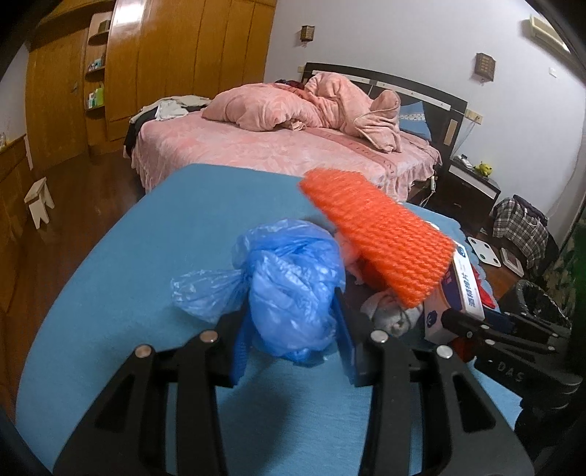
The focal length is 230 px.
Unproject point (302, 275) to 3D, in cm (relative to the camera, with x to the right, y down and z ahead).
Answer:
(0.4, 1.7, 10.7)

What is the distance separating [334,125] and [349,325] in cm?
124.6

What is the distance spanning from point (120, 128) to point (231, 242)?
284.8cm

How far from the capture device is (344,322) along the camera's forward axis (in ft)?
0.282

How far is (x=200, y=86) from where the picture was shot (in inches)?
89.82

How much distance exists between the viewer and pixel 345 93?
102.0 cm

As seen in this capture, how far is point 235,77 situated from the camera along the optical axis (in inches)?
99.86

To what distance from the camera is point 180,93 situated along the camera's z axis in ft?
7.031

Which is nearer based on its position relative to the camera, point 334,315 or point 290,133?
point 334,315

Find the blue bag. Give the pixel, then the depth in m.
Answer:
(289, 286), 0.102 m

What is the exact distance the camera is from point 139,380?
4.5 cm

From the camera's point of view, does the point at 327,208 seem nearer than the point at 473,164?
Yes

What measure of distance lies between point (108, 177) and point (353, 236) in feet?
7.445

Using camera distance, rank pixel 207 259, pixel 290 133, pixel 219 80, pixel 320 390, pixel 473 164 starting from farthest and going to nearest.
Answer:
pixel 219 80 > pixel 473 164 > pixel 290 133 > pixel 207 259 > pixel 320 390

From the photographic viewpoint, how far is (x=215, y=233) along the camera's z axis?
266 millimetres

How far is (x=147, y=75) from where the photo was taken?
5.409ft

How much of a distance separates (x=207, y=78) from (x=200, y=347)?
10.879 feet

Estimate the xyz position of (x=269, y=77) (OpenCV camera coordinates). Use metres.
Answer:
(-0.374, -2.493, 2.771)

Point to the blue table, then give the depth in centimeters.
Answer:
(147, 256), 21.6 centimeters
